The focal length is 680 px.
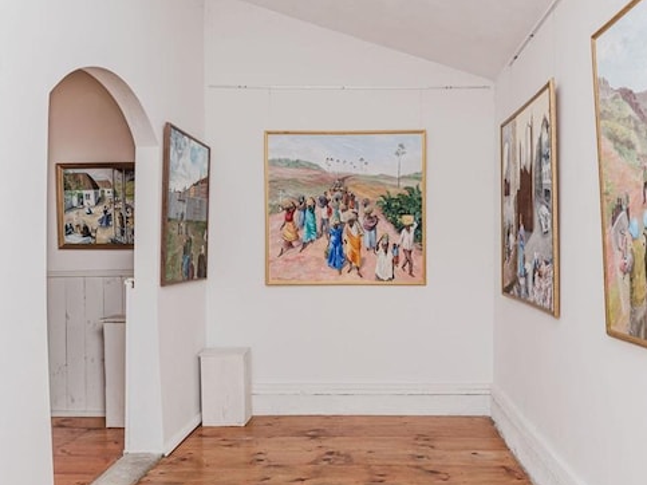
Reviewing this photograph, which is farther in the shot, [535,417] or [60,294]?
[60,294]

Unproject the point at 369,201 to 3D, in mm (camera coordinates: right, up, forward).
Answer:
(341, 306, 5070)

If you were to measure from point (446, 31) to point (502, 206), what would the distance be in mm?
1214

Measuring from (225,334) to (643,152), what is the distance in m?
3.55

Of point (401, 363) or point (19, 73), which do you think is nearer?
point (19, 73)

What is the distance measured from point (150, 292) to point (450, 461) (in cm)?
200

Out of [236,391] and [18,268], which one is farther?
[236,391]

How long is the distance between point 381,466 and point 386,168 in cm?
221

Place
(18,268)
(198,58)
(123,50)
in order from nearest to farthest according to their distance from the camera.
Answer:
1. (18,268)
2. (123,50)
3. (198,58)

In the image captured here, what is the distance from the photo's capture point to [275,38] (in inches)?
201

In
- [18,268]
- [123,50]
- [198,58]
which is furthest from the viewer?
[198,58]

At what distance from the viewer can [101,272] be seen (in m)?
4.92

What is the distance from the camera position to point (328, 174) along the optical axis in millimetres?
5079

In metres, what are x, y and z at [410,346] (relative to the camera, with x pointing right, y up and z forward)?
(0.65, -0.78, 5.08)

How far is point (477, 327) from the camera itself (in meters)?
5.05

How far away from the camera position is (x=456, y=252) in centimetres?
505

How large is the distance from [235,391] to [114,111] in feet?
7.25

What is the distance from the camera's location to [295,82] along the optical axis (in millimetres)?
5086

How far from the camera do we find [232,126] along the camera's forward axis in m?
5.08

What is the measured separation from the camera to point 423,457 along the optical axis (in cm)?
401

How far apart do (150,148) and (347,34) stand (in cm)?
192

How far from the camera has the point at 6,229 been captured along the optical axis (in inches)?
89.0

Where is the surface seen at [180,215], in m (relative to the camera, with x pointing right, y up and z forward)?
(-0.91, 0.17, 4.26)
